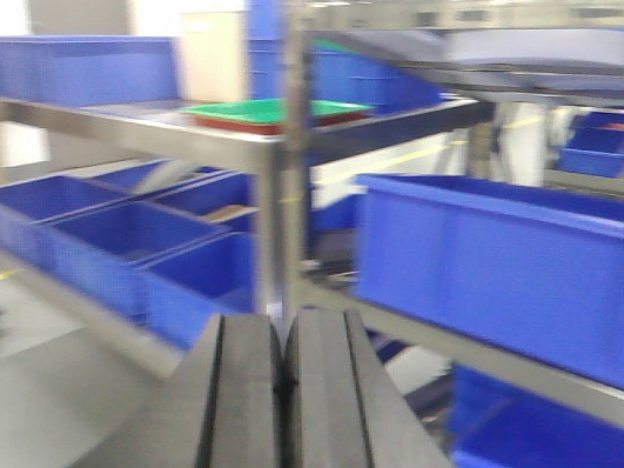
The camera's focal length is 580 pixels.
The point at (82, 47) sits 1.32 meters from the camera.
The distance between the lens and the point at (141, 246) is 1.79 meters.
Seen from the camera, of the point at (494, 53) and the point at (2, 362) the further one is the point at (2, 362).
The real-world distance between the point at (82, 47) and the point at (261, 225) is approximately 0.76 meters.
